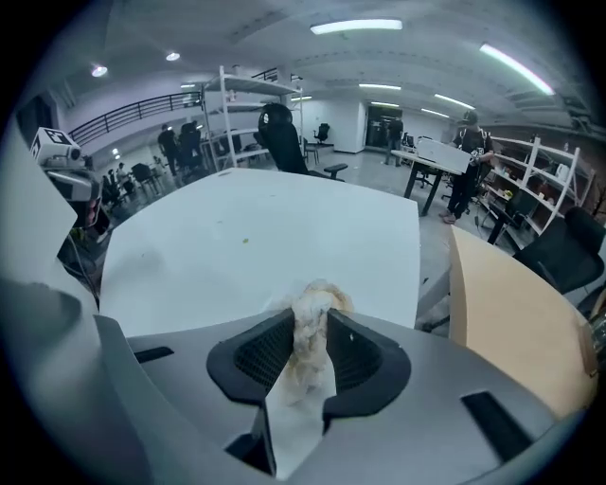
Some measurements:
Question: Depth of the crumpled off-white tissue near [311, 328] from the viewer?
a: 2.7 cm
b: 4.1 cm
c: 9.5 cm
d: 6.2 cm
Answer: c

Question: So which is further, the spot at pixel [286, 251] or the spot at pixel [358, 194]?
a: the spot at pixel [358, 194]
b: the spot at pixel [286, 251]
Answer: a

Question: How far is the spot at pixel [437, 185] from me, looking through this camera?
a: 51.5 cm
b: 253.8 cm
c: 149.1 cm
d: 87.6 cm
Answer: c

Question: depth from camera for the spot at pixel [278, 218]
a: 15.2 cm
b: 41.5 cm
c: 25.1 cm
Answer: c

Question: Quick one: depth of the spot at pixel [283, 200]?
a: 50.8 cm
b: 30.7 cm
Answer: b

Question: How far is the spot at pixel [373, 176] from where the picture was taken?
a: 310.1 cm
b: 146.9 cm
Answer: a

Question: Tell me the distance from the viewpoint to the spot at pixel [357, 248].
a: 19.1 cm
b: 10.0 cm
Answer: a

